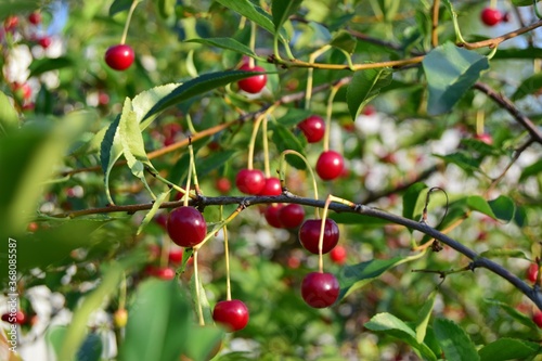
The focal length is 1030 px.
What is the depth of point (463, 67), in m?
0.433
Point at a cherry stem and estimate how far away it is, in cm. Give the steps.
Position in the image: (227, 259)
Edges: (222, 206), (229, 299)
Apparent size = √((229 - 222)² + (299 - 206)²) = 93 px
Real size ≈ 4.2 cm
Distance = focal length · real size / apparent size = 1030 · 4.2 / 93 = 46.5 cm
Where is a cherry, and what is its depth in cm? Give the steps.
Position in the image: (186, 227)
Edges: (176, 208), (196, 244)
Apparent size = √((196 - 176)² + (244 - 208)²) = 41 px
Real size ≈ 1.7 cm
Distance = focal length · real size / apparent size = 1030 · 1.7 / 41 = 42.7 cm
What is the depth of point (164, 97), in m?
0.473
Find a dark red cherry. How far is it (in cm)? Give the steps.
Position in the image: (314, 235)
Edges: (299, 235), (338, 234)
Apparent size = √((338 - 299)² + (235 - 234)²) = 39 px
Real size ≈ 1.8 cm
Distance = focal length · real size / apparent size = 1030 · 1.8 / 39 = 47.5 cm
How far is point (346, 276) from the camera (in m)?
0.522
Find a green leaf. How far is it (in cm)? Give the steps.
Position in the image: (198, 88)
Edges: (143, 117), (259, 72)
Apparent size = √((259 - 143)² + (117 - 72)²) = 124 px
Real size ≈ 5.7 cm
Distance = focal length · real size / apparent size = 1030 · 5.7 / 124 = 47.3 cm
